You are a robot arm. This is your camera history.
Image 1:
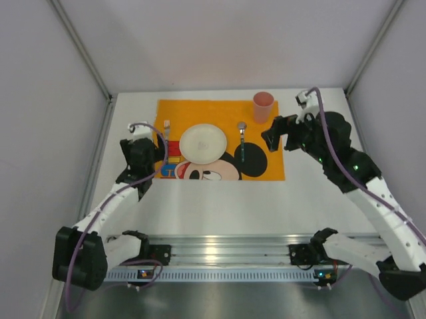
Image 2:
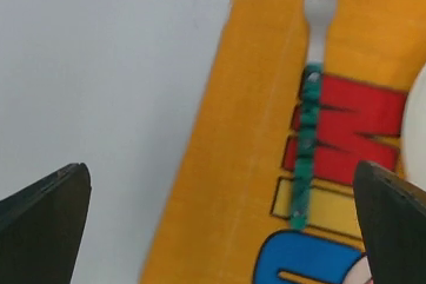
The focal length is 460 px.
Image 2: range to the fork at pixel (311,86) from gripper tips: 18.7 centimeters.
